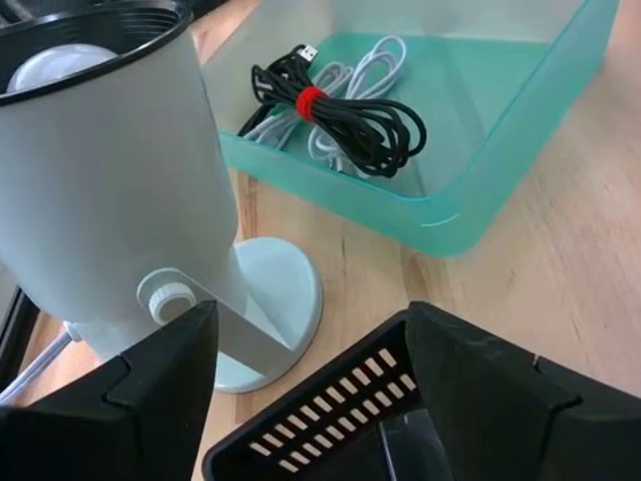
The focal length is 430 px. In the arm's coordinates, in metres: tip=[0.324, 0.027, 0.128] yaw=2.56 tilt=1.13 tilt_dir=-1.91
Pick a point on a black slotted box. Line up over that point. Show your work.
Black slotted box: pixel (331, 394)
Spot straight below the gripper: (410, 430)
Offset right in the picture ~ -0.025 m
Offset up in the picture ~ 0.013 m
Picture right, in the arm's axes = (cos(yaw), sin(yaw)) = (cos(2.56), sin(2.56)) = (-0.836, 0.549)
Picture up, in the arm's axes = (-sin(yaw), cos(yaw)) = (-0.549, -0.836)
Move = offset right * picture right + offset up * picture up = -0.025 * (-0.836, 0.549) + 0.013 * (-0.549, -0.836) = (0.014, -0.025) m
Goal = tip + move = (0.324, 0.027) + (0.014, -0.025) = (0.338, 0.002) m
Length of the move = sqrt(0.014**2 + (-0.025)**2) = 0.029 m
Lined up to begin with (within 0.02 m)? 0.029 >= 0.02, so no
